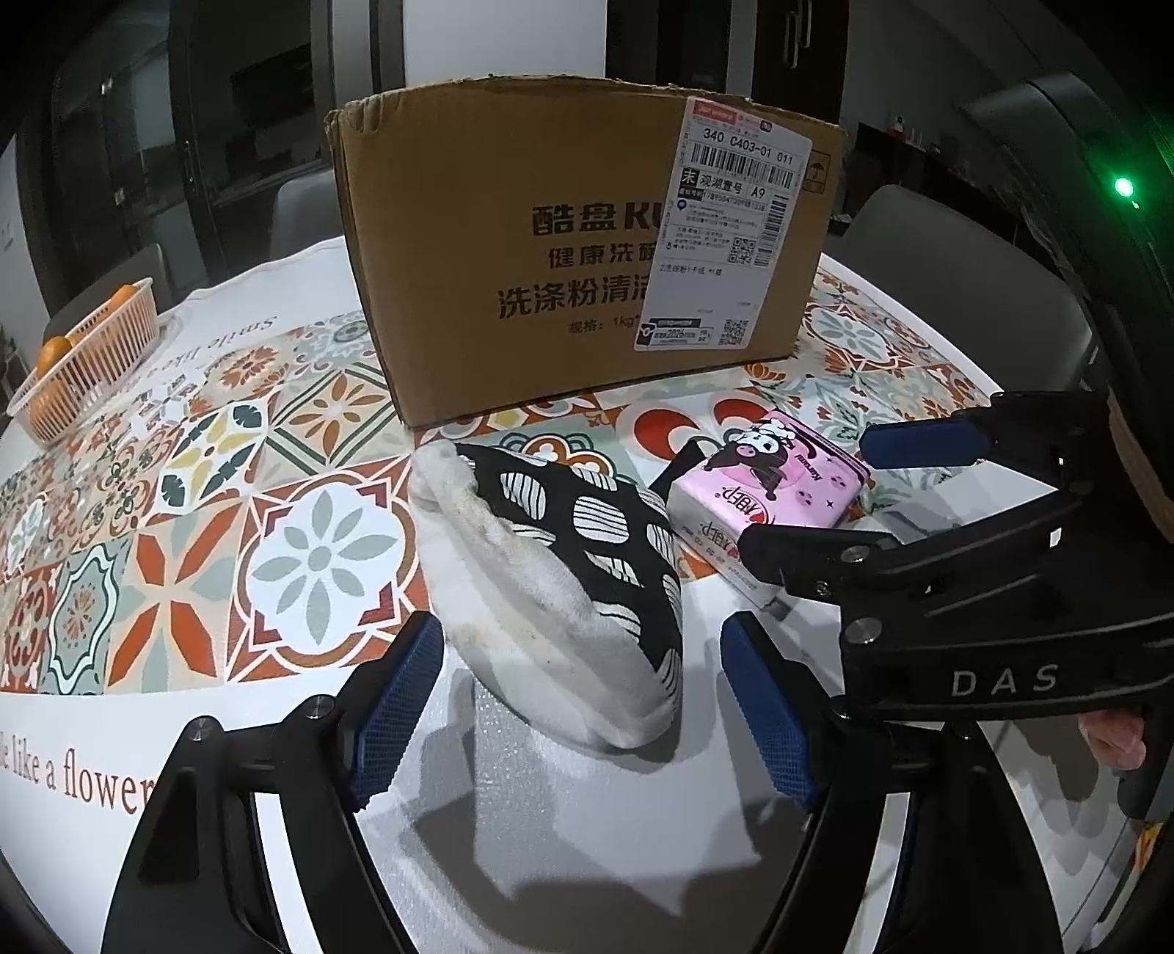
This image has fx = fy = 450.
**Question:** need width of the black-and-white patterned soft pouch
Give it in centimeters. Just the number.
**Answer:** 7.5

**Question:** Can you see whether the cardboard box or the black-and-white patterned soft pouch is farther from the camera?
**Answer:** cardboard box

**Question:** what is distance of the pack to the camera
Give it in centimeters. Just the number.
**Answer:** 14.1

